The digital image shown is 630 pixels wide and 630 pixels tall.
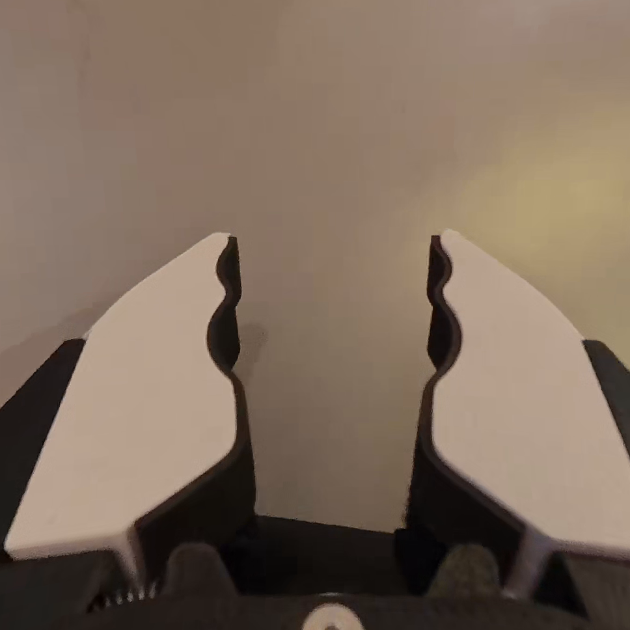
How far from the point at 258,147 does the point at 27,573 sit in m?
0.148

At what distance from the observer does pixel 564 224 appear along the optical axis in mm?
226

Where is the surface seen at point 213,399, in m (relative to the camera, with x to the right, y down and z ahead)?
(-0.015, 0.012, 0.081)

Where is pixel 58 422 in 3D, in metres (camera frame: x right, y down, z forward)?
(-0.037, 0.015, 0.078)

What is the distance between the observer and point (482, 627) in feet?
0.169

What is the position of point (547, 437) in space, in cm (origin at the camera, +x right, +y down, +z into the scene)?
(3.2, 1.7, 7.3)

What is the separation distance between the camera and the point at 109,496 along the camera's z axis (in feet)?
0.224

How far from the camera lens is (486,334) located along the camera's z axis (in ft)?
0.298

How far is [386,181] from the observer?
197 mm

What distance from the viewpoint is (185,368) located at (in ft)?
0.282

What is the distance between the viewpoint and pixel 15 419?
0.258 ft

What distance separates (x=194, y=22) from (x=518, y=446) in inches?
6.95

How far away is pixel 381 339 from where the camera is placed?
18.4 cm

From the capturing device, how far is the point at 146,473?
0.071 metres

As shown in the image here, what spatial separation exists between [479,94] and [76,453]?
0.216 m
